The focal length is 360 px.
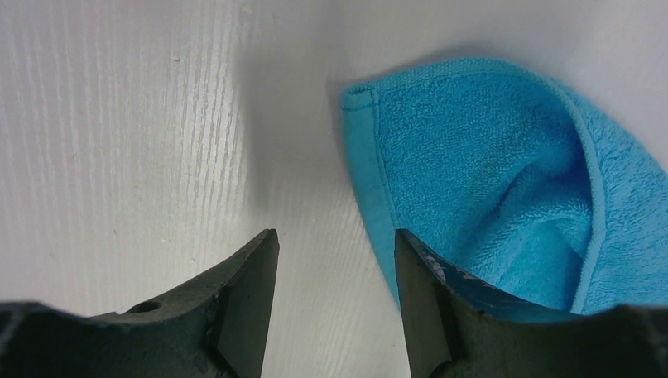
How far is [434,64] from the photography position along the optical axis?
0.140 m

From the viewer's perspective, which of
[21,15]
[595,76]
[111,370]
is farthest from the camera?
[595,76]

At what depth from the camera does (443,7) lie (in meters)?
0.133

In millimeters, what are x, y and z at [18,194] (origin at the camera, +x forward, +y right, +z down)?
(150, -132, 2)

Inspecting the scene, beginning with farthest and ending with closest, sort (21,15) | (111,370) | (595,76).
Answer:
1. (595,76)
2. (21,15)
3. (111,370)

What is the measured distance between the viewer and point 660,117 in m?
0.162

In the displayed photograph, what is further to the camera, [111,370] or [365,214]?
[365,214]

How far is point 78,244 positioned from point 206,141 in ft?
0.261

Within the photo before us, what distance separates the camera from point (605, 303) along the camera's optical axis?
0.186 meters

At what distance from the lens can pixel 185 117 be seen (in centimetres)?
14.2

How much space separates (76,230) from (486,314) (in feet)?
0.565

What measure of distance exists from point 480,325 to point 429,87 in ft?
0.350

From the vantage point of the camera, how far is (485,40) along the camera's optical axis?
13.9 cm

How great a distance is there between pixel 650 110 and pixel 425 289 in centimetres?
15.1

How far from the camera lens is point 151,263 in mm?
171

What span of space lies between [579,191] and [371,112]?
0.097m

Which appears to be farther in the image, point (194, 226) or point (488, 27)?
point (194, 226)

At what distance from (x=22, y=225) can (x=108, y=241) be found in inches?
1.35

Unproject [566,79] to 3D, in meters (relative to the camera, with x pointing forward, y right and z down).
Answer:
(0.150, 0.099, -0.047)

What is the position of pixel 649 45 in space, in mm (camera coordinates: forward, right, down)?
(146, 132, -60)

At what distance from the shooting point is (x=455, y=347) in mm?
70

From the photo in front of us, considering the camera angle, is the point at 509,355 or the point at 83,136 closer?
the point at 509,355

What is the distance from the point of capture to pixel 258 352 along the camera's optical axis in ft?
0.369
